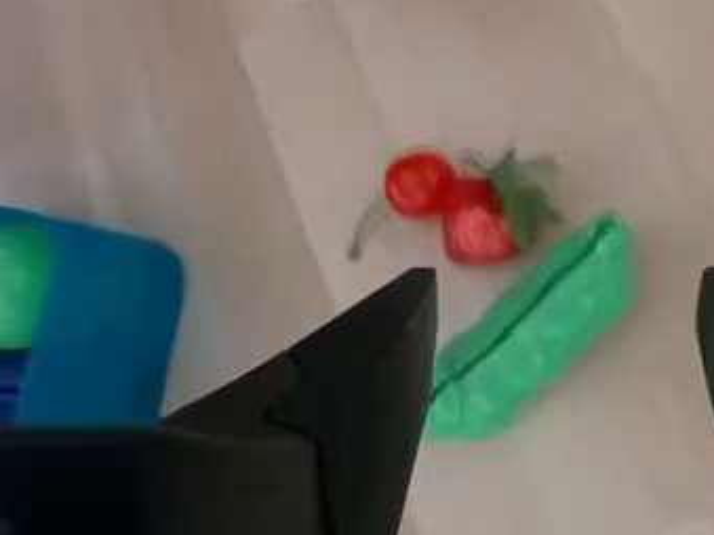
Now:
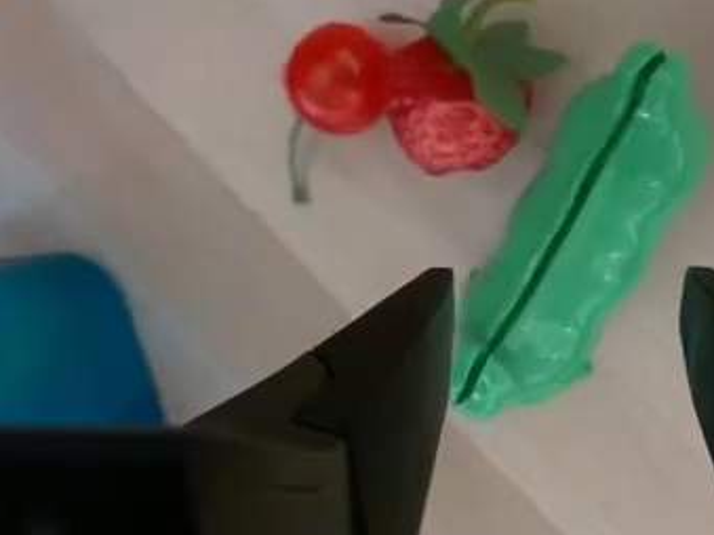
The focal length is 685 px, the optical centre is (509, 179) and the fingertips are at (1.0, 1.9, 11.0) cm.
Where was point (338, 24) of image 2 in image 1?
[434, 151]
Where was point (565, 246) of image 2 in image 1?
[520, 327]
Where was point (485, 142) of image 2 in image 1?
[498, 246]
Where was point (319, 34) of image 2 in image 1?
[420, 154]
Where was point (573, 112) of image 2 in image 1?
[552, 250]
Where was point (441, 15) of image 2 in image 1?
[499, 168]
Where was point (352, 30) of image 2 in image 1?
[442, 158]
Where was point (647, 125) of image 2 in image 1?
[599, 257]
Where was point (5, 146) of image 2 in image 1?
[157, 152]
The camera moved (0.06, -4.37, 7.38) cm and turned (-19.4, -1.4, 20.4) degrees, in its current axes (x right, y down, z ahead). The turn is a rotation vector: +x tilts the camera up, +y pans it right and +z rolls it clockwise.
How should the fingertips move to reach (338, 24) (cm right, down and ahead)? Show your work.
Match in image 1: (434, 151)
Lens distortion: small
Without the rotation = (434, 151) rotated by (19.4, 1.4, -20.4) degrees = (398, -60)
Disparity in y = -60 - 24 = -84 px
Pixels from centre = -60 - 179 = -239 px
Depth = (focal length * move down - pixels from centre * move ahead) / disparity = (685 * (-4.37) - (-239) * 7.38) / (-84) = (-2993.45 - (-1763.82)) / (-84) = -1229.63 / (-84) = 14.6 cm
Right of the camera = (x - centre x) * depth / focal length = (338 - 509) * 14.6 / 685 = -3.6 cm
Down from the camera = (y - centre y) * depth / focal length = (24 - 179) * 14.6 / 685 = -3.3 cm
Offset = (right, down, depth) - fingertips = (-3.6, -3.3, 14.6) - (1.0, 1.9, 11.0) = (-4.6, -5.2, 3.6) cm
Between the fingers? no
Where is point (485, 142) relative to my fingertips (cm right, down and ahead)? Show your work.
Match in image 1: (498, 246)
Lens distortion: small
Without the rotation = (498, 246) rotated by (19.4, 1.4, -20.4) degrees = (497, 12)
Disparity in y = 12 - 142 = -130 px
Pixels from centre = 12 - 179 = -167 px
Depth = (focal length * move down - pixels from centre * move ahead) / disparity = (685 * (-4.37) - (-167) * 7.38) / (-130) = (-2993.45 - (-1232.46)) / (-130) = -1760.99 / (-130) = 13.5 cm
Right of the camera = (x - centre x) * depth / focal length = (485 - 509) * 13.5 / 685 = -0.5 cm
Down from the camera = (y - centre y) * depth / focal length = (142 - 179) * 13.5 / 685 = -0.7 cm
Offset = (right, down, depth) - fingertips = (-0.5, -0.7, 13.5) - (1.0, 1.9, 11.0) = (-1.5, -2.6, 2.5) cm
Between the fingers? no
